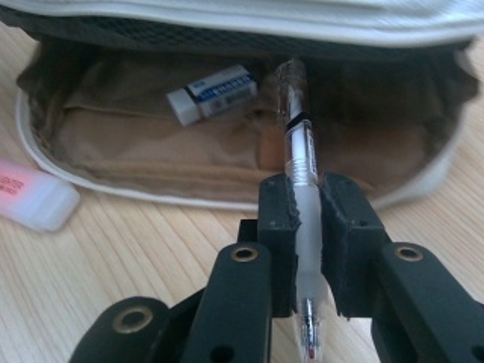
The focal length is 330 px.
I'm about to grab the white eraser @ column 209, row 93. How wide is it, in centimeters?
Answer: Approx. 2.0 centimetres
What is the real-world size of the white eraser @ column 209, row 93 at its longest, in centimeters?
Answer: Approx. 4.6 centimetres
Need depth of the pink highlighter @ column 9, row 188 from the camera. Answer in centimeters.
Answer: Approx. 15.1 centimetres
